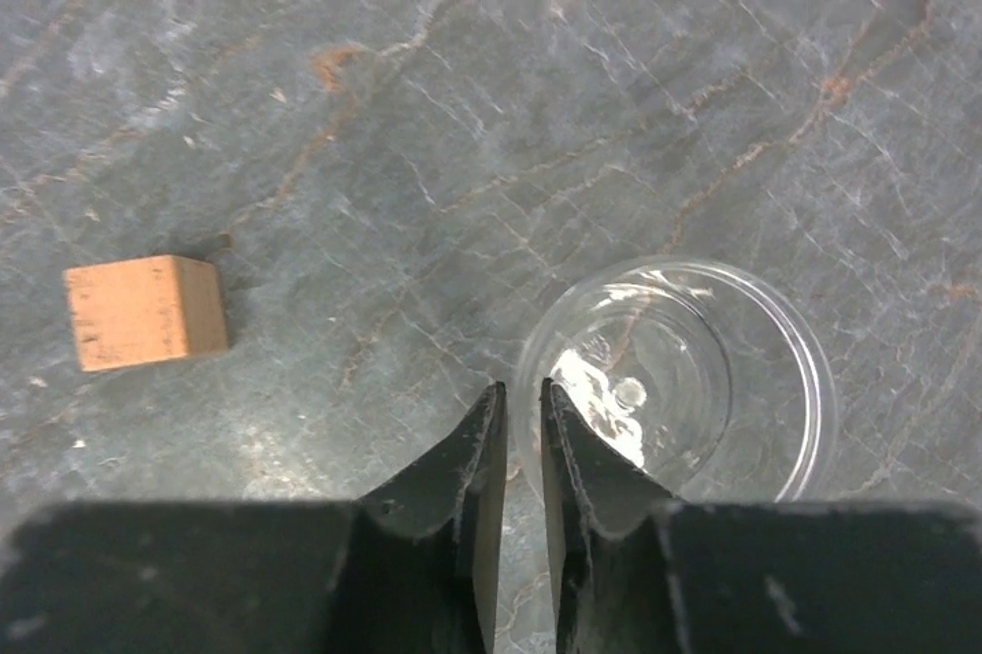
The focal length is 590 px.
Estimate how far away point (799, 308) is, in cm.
21.6
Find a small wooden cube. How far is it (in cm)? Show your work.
Location: (143, 301)
Edges: (139, 258), (153, 361)
Size in the image = √((153 - 139)² + (361 - 258)²) = 104 px
Actual size ≈ 3.0 cm
Depth = focal length · actual size / size in the image = 590 · 3.0 / 104 = 17.0 cm
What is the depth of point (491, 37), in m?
0.21
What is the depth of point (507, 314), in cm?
20.7
